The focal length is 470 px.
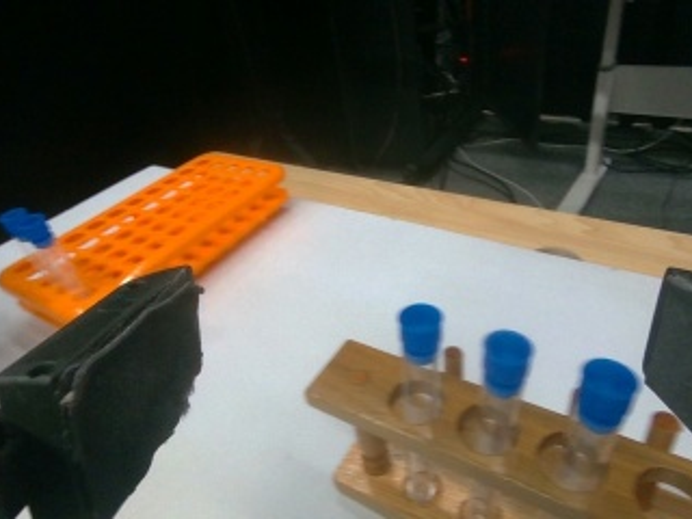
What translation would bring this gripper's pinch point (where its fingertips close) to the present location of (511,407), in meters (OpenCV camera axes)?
(0.042, 0.045, 0.047)

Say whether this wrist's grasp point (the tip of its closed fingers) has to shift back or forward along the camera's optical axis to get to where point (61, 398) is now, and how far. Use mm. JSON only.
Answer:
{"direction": "back", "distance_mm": 55}

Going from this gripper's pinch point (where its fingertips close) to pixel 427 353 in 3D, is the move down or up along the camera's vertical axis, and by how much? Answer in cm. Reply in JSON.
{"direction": "down", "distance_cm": 2.8}

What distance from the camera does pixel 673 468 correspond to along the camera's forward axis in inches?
5.79

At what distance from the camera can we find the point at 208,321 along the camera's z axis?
383 mm

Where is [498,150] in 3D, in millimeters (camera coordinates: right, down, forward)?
(639, -457, 1930)

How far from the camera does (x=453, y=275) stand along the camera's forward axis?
0.376m

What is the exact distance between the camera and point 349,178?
592 millimetres

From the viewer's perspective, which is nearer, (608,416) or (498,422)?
(608,416)

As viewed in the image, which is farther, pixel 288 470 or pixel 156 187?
pixel 156 187

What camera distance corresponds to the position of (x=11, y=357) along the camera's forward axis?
38.9cm

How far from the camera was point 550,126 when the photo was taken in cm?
202.8

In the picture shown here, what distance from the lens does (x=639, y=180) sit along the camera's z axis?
5.104 ft

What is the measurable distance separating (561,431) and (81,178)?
1313 mm

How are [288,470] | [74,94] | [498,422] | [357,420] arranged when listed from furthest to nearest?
[74,94]
[288,470]
[357,420]
[498,422]

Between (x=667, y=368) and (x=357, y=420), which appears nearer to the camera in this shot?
(x=667, y=368)

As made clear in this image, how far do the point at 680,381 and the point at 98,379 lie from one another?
89mm

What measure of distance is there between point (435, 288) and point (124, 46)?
4.063 feet

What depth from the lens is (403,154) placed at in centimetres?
166.8

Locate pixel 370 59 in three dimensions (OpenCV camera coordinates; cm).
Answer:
(7.9, -62.3, 145.6)

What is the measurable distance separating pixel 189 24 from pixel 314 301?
135.5cm

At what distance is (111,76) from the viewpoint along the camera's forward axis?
1.236 meters

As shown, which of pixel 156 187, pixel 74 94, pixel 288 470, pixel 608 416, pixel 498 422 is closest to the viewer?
pixel 608 416

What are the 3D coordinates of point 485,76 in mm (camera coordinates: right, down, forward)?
(606, -793, 1998)

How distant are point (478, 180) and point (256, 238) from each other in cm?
145.1

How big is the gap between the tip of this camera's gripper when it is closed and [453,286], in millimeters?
265

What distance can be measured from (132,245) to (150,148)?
3.592 feet
